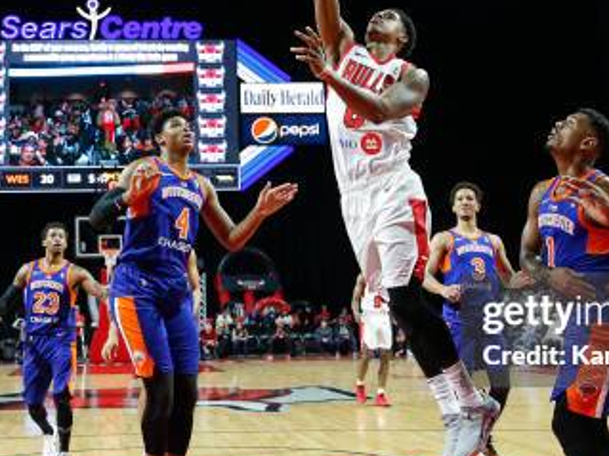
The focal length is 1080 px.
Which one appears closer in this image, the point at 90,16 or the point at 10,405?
the point at 10,405

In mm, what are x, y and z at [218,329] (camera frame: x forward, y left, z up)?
(22740, 1788, -2109)

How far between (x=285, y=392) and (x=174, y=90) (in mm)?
7488

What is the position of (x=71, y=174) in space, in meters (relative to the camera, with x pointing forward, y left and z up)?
(18.97, 4.05, 0.94)

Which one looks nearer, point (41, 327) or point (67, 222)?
point (41, 327)

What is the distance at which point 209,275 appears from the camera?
2469 centimetres

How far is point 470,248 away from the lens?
306 inches

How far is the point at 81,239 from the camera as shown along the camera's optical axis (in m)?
21.9

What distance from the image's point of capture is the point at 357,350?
77.8ft

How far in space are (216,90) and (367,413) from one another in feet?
31.6

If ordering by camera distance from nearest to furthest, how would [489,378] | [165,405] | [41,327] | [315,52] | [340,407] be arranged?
[315,52] → [165,405] → [41,327] → [340,407] → [489,378]

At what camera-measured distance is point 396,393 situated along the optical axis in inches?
519

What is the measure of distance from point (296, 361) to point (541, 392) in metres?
8.08

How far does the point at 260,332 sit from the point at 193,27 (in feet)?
21.4

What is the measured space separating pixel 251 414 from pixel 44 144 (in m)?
9.74

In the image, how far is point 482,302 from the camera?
7.90 m

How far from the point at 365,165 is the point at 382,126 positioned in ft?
0.60

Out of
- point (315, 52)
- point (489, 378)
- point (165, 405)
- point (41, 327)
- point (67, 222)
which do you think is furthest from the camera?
point (67, 222)

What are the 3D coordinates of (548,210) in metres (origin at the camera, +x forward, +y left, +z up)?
(5.07, -1.16, 0.08)

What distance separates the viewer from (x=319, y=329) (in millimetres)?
23551

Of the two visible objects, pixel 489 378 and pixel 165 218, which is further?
pixel 489 378

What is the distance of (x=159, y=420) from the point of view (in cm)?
507

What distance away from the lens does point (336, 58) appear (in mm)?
4683
